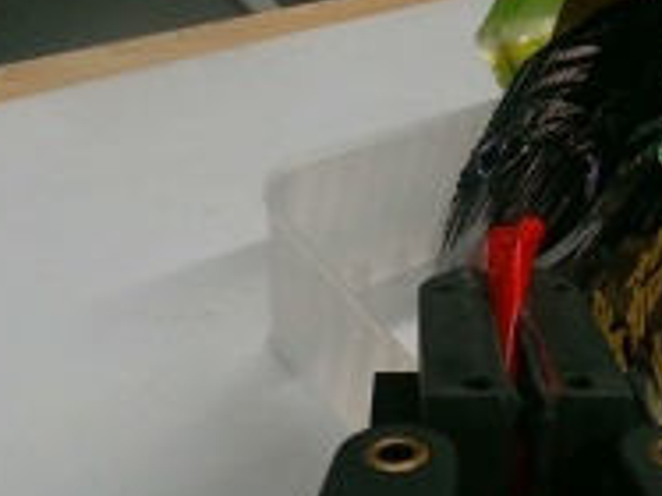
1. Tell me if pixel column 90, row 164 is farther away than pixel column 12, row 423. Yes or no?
Yes.
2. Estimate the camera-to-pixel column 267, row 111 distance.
48.2 centimetres.
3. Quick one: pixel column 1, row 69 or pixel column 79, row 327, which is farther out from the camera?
Pixel column 1, row 69.
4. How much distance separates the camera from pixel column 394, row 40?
56.4 centimetres.
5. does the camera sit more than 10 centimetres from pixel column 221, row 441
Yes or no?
Yes.
